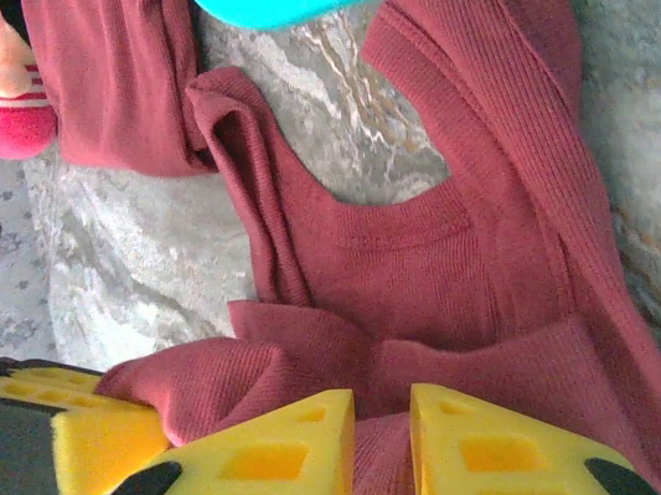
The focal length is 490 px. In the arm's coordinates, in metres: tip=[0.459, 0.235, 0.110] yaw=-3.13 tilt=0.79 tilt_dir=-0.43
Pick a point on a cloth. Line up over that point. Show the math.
Cloth: pixel (479, 287)
Where the gripper would land: (553, 310)
Error right in the picture ≈ -0.030 m
Error up in the picture ≈ 0.001 m
Picture right, in the arm's axes = (cos(yaw), sin(yaw)) = (cos(-3.13), sin(-3.13)) = (-1.000, -0.012)
Picture up, in the arm's axes = (-sin(yaw), cos(yaw)) = (0.012, -1.000)
Move = error right × picture right + error up × picture up = -0.030 × (-1.000, -0.012) + 0.001 × (0.012, -1.000) = (0.030, -0.001) m
Target = tip + move = (0.459, 0.235) + (0.030, -0.001) = (0.489, 0.234) m
Length of the move = √(0.030² + (-0.001)²) = 0.030 m
Already lined up (within 0.02 m)? 0.030 ≥ 0.02, so no
